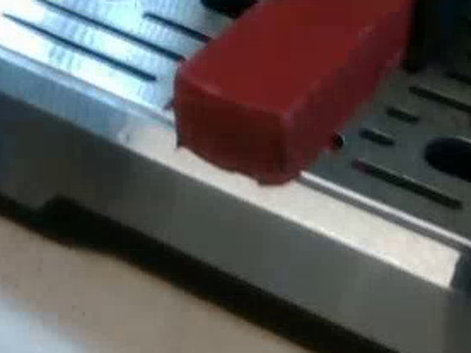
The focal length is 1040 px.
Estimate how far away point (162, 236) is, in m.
0.326
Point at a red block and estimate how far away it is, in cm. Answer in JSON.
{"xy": [267, 96], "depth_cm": 16.9}
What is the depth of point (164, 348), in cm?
32.8
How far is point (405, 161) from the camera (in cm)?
31.3
